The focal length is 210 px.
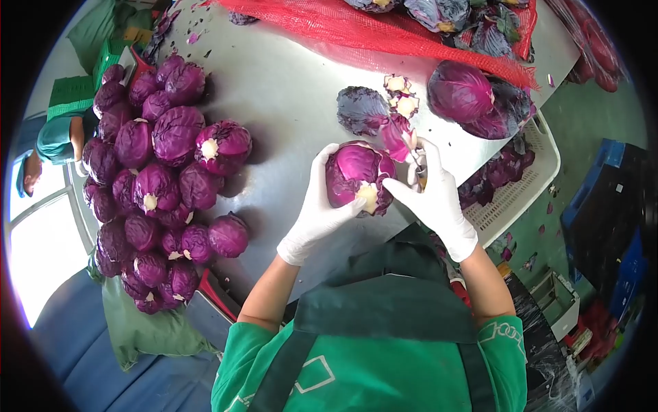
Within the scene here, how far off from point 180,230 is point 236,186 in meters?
0.208

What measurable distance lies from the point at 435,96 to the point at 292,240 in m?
0.348

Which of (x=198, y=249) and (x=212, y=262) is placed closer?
(x=198, y=249)

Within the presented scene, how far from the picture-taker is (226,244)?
397 millimetres

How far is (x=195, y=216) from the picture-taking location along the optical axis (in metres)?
0.495

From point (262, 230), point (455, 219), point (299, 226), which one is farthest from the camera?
point (262, 230)

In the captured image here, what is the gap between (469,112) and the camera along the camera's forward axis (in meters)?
0.289

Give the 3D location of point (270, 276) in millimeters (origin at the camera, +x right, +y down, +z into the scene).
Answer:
(-100, 106, 308)

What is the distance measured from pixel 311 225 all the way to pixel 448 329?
23.0 cm

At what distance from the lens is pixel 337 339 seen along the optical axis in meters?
0.191

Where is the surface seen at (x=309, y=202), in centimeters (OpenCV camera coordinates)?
(-3.6, -0.9, 30.7)

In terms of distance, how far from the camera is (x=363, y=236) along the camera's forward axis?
437mm

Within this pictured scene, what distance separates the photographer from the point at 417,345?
174mm

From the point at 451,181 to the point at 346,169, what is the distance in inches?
5.75

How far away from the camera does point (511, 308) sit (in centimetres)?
21.5

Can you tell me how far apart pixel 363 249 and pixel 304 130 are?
0.273 m

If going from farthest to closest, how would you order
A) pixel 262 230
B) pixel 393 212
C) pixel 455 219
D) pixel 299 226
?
pixel 262 230, pixel 393 212, pixel 299 226, pixel 455 219

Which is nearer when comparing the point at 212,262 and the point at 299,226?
the point at 299,226

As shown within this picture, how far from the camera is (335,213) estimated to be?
0.285m

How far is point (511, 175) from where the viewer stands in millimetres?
624

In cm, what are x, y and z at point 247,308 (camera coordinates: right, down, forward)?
(-14.3, 16.5, 29.8)

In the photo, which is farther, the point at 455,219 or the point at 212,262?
the point at 212,262

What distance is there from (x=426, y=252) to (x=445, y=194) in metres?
0.233
